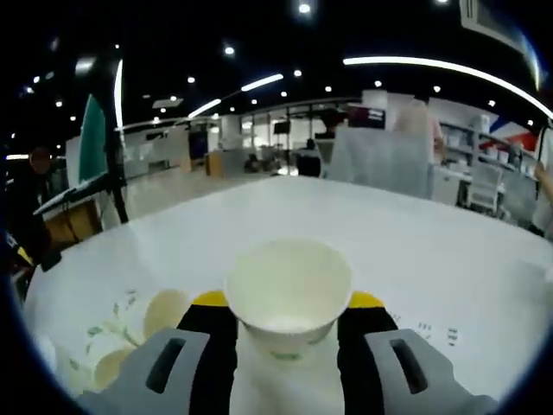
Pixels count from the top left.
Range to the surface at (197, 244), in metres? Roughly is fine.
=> About 0.32 meters
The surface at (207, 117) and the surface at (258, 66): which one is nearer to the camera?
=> The surface at (258, 66)
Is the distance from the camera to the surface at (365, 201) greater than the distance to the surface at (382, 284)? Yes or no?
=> Yes
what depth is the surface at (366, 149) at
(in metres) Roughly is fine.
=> About 0.70 meters
